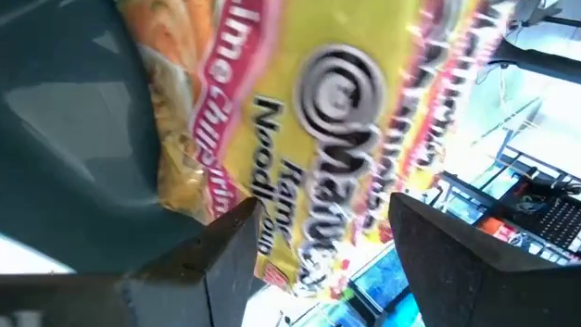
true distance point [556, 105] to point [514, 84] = 38 inches
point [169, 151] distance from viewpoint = 5 inches
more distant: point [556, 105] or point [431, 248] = point [556, 105]
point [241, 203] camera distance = 4 inches
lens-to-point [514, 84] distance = 112 inches
